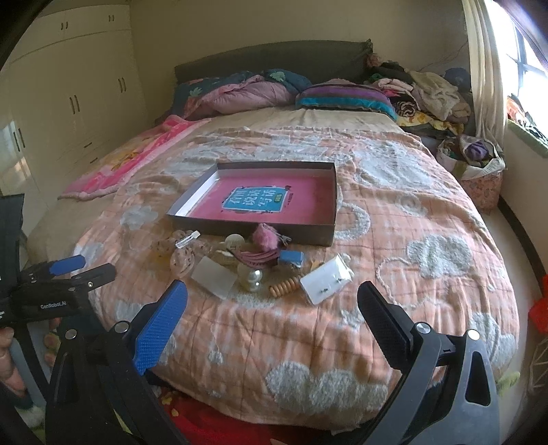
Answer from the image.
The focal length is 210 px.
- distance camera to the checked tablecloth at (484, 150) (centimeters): not in view
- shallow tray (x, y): (192, 202)
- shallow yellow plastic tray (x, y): not found
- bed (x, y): (428, 219)
